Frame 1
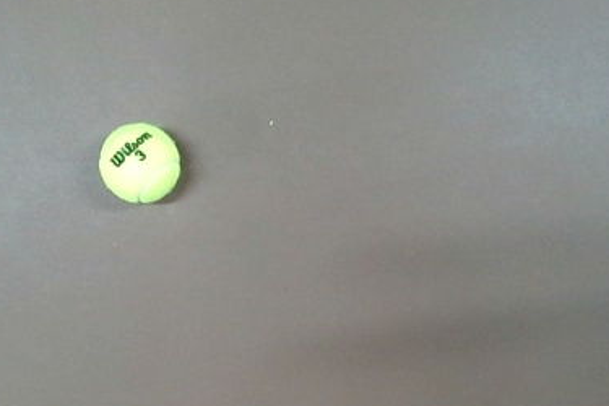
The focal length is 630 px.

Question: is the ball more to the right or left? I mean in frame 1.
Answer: Left.

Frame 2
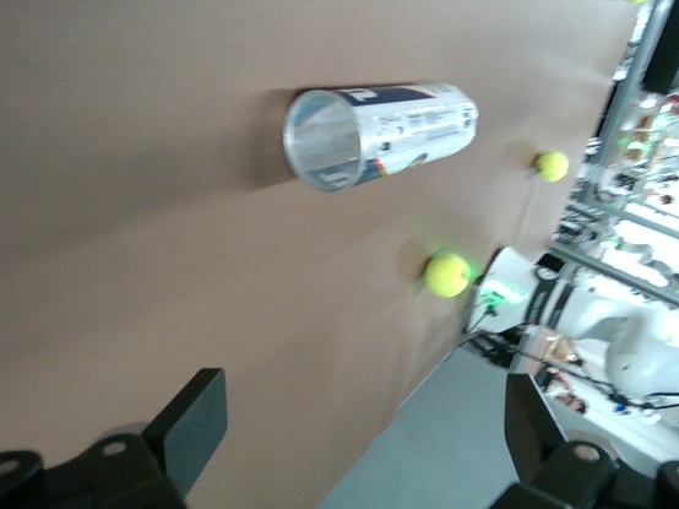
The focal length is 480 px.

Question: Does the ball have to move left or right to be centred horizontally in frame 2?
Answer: Left.

